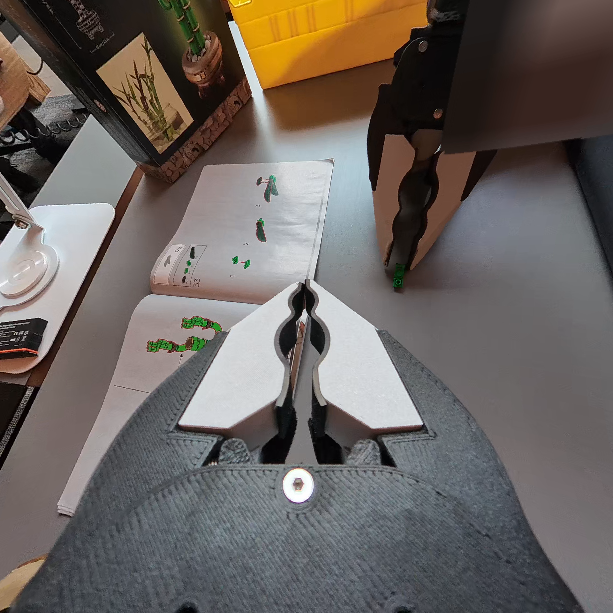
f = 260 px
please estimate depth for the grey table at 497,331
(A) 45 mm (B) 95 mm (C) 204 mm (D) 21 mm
C
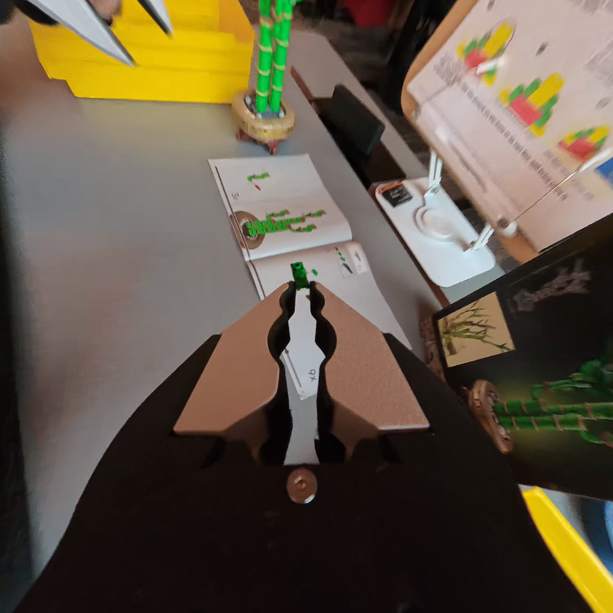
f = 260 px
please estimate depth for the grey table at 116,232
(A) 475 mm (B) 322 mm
B
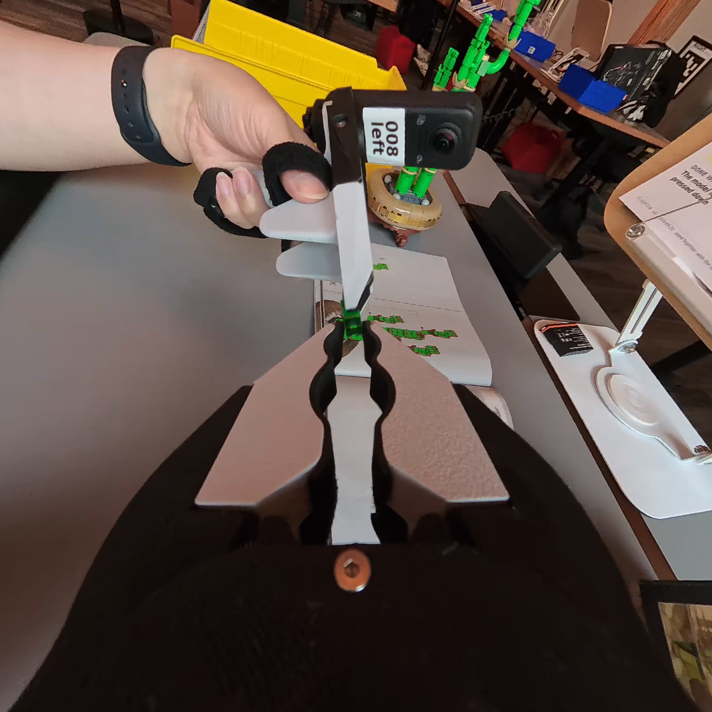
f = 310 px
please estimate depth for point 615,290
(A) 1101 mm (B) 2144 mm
B
